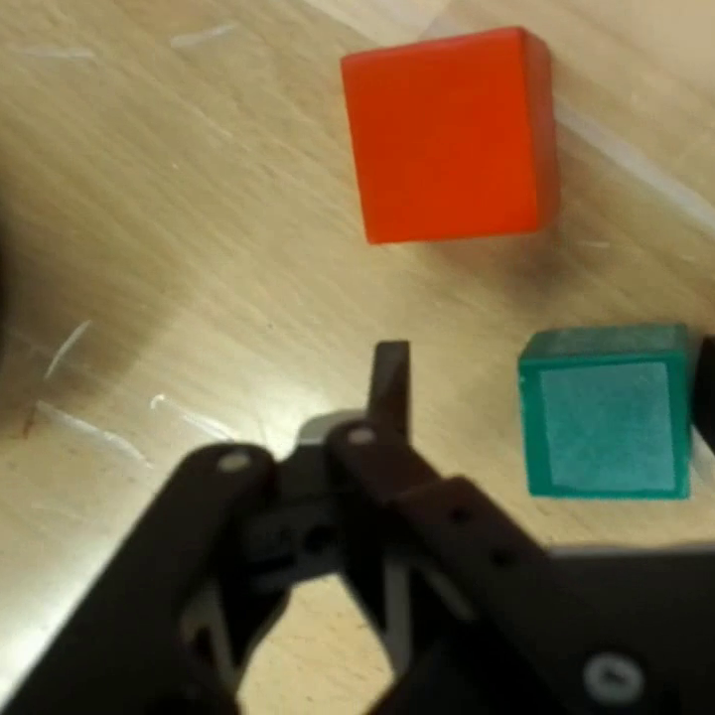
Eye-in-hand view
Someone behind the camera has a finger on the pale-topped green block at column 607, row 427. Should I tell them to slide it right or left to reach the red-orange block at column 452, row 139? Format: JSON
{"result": "left"}
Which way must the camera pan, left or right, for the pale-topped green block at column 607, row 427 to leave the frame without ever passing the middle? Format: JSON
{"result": "left"}
